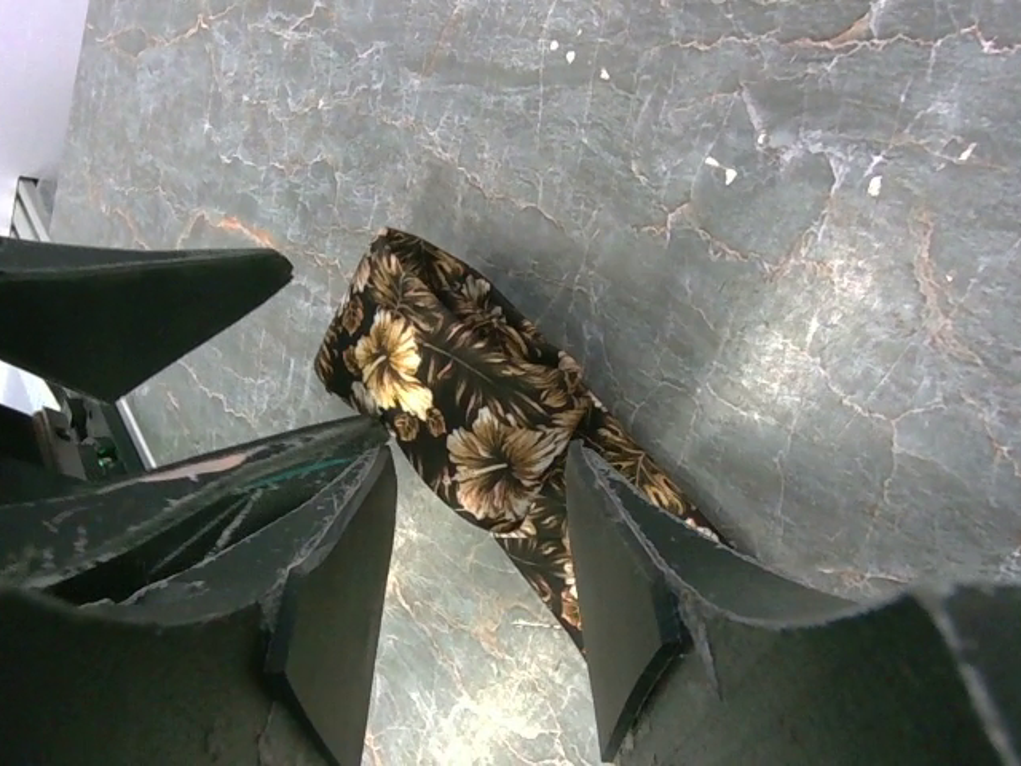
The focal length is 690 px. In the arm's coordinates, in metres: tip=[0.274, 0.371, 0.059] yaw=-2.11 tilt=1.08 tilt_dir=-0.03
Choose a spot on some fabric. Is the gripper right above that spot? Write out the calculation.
Fabric: pixel (436, 359)
Spot straight below the gripper: (525, 456)
Gap right in the picture: about -0.020 m
Gap up in the picture: about 0.023 m
Picture right, in the arm's axes = (cos(yaw), sin(yaw)) = (cos(-2.11), sin(-2.11)) = (-0.513, -0.858)
Picture up, in the arm's axes = (-sin(yaw), cos(yaw)) = (0.858, -0.513)
Move = gap right * picture right + gap up * picture up = -0.020 * (-0.513, -0.858) + 0.023 * (0.858, -0.513) = (0.030, 0.005) m
Target = tip + move = (0.274, 0.371) + (0.030, 0.005) = (0.304, 0.376) m
Length of the move = sqrt(0.030^2 + 0.005^2) = 0.030 m
Lined up (within 0.02 m)? 0.030 >= 0.02, so no
